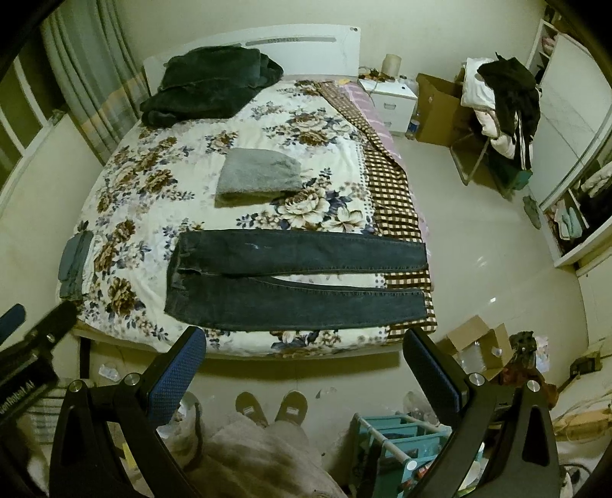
**Question:** What's nearer the camera in this picture, the surface at (382, 390) or the surface at (382, 66)? Answer in JSON.
**Answer:** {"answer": "surface at (382, 390)"}

**Question:** Need depth of the surface at (456, 133) from the camera. Give it in meters. Answer in JSON.
**Answer:** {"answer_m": 1.64}

**Question:** Measure how far the surface at (463, 183) and the surface at (314, 211) are from each other. Give it in meters. Answer in JSON.
**Answer:** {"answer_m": 1.68}

**Question:** Give me the range from the camera to the surface at (463, 183). Give it in meters. Answer in JSON.
**Answer:** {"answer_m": 1.58}

**Question:** How far back from the lens is the surface at (358, 221) (meters)? Answer in JSON.
**Answer:** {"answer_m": 0.65}

**Question:** Is the surface at (314, 211) less than 1.6 metres from the camera? Answer in JSON.
**Answer:** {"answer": true}

**Question:** Estimate how far from the lens the surface at (152, 86) is. Give it in meters. Answer in JSON.
**Answer:** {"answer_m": 1.28}

